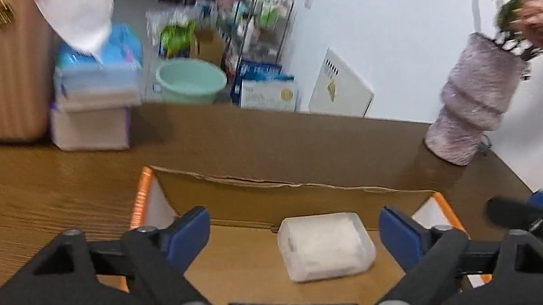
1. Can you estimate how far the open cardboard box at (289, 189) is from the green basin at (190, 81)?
As the crow flies, the green basin to the open cardboard box at (289, 189) is 1.701 m.
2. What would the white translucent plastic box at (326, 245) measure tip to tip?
The actual length of the white translucent plastic box at (326, 245) is close to 0.094 m.
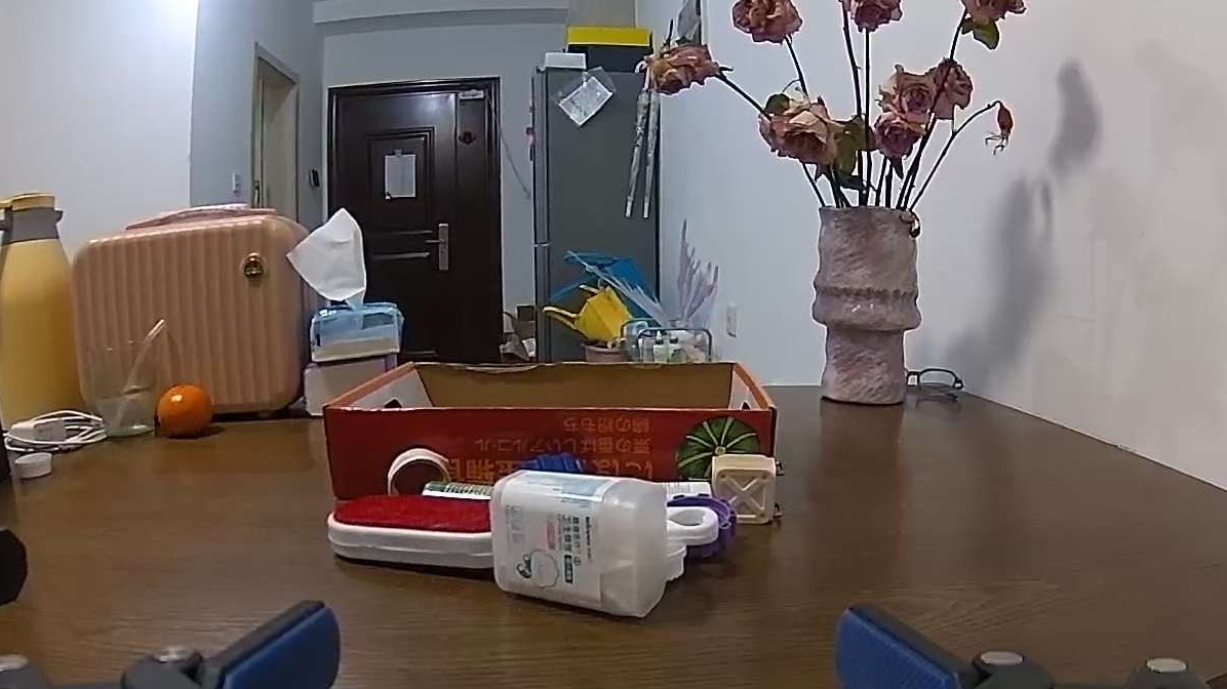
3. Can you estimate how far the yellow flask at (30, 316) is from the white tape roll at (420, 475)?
As the crow flies, the white tape roll to the yellow flask is 0.665 m.
